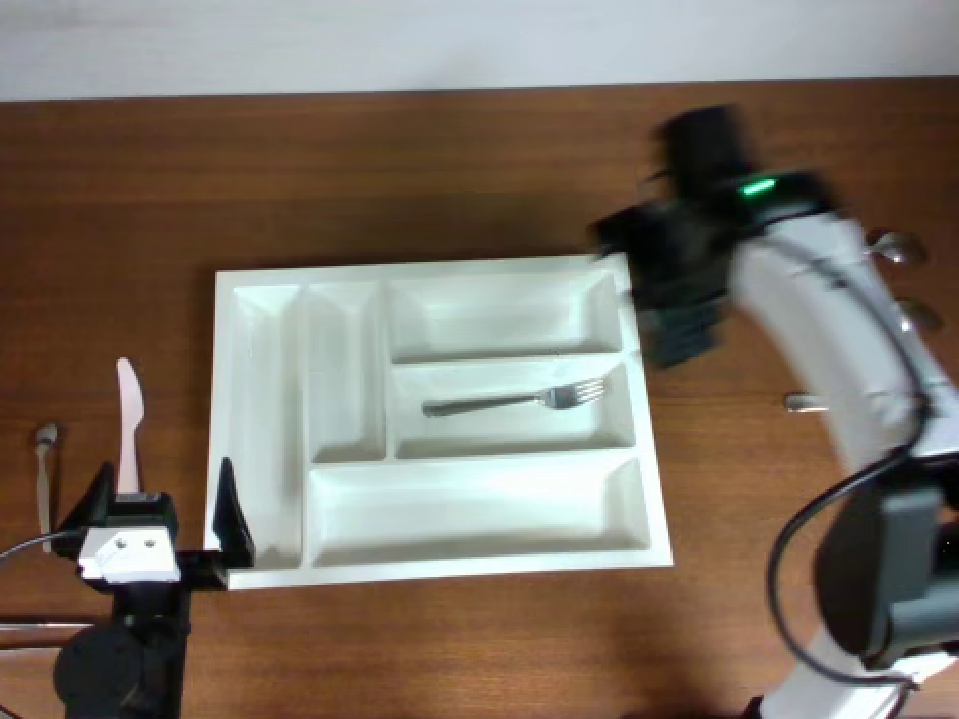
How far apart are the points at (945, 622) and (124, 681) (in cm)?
48.0
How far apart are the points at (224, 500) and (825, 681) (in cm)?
44.4
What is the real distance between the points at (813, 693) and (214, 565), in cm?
43.0
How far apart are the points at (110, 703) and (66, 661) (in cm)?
4.2
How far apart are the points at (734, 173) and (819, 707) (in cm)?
36.5
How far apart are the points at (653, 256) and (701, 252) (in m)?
0.122
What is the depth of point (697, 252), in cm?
61.6
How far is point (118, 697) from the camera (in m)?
0.583
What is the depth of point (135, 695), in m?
0.595
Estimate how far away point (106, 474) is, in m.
0.759
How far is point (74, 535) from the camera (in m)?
0.701
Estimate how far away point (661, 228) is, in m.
0.780
